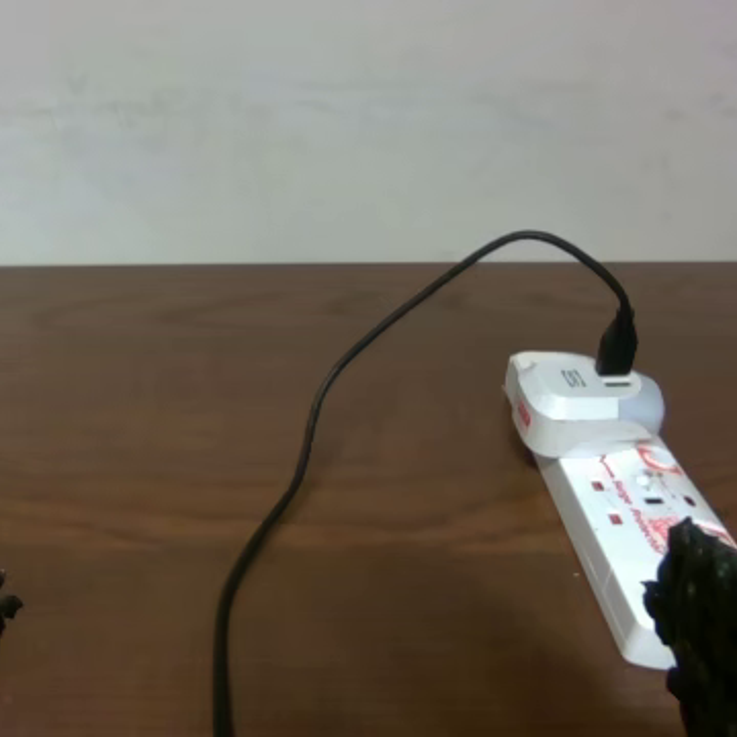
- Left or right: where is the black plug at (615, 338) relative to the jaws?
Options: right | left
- right
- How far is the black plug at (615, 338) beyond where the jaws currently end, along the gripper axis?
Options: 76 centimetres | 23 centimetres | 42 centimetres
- 23 centimetres
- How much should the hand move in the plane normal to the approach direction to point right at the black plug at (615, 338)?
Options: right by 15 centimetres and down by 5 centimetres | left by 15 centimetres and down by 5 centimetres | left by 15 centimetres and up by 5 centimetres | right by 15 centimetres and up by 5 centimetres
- right by 15 centimetres and down by 5 centimetres
